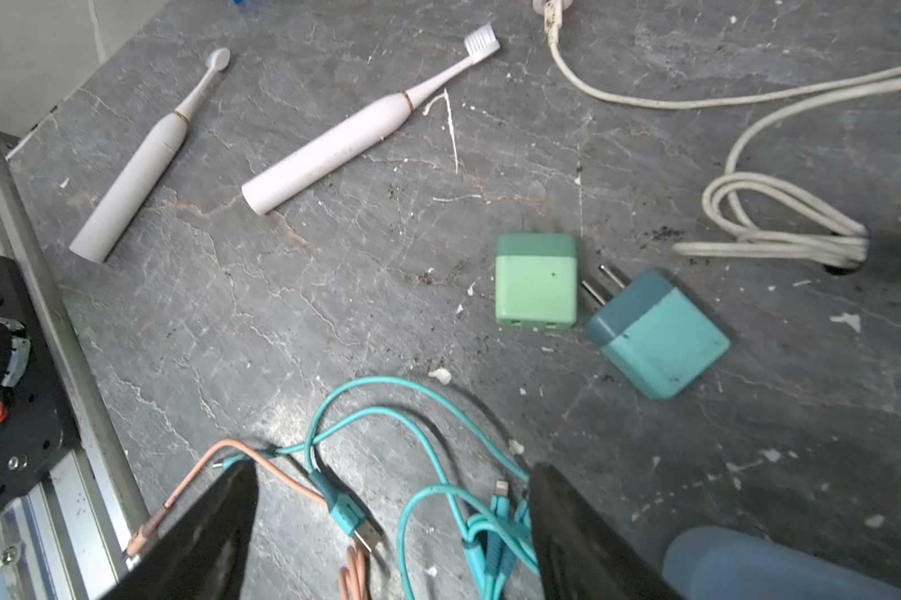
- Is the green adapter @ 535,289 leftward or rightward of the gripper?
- right
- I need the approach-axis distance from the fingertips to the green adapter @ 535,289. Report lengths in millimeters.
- ~108 millimeters
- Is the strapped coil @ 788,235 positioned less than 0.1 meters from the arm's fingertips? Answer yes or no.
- no
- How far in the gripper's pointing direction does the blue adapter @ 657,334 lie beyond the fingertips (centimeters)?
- ~8.2 centimeters
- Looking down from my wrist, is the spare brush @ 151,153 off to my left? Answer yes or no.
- yes
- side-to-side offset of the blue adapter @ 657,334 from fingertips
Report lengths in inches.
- right 4.7 inches
